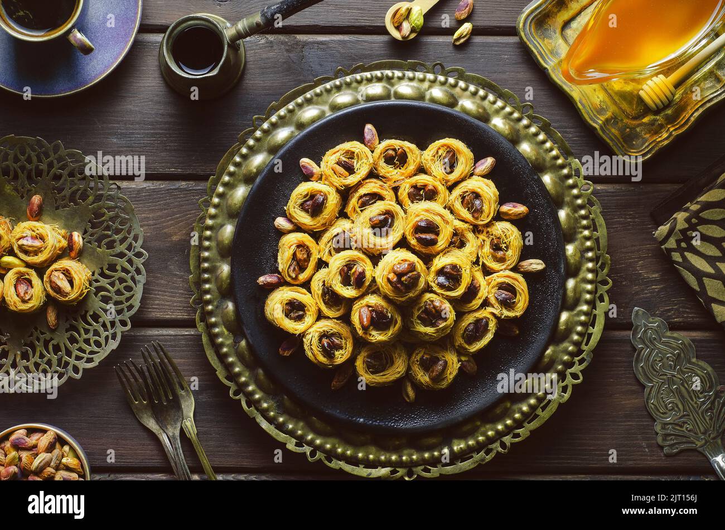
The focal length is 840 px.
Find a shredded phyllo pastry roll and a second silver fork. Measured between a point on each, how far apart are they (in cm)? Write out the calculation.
Shredded phyllo pastry roll: at (313, 206), depth ≈ 68.1 cm
Second silver fork: at (165, 409), depth ≈ 73.7 cm
Offset in the image plane ≈ 21.9 cm
Depth offset = 73.7 - 68.1 = 5.6 cm
Straight-line distance = √(offset in the image plane² + depth offset²) = √(21.9² + 5.6²) = 22.6 cm
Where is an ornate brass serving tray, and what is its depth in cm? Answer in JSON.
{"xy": [509, 406], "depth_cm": 70.7}
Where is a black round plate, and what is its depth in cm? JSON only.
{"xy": [487, 360], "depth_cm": 70.4}
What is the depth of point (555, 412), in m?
0.75
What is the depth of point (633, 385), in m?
0.75
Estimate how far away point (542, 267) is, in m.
0.70
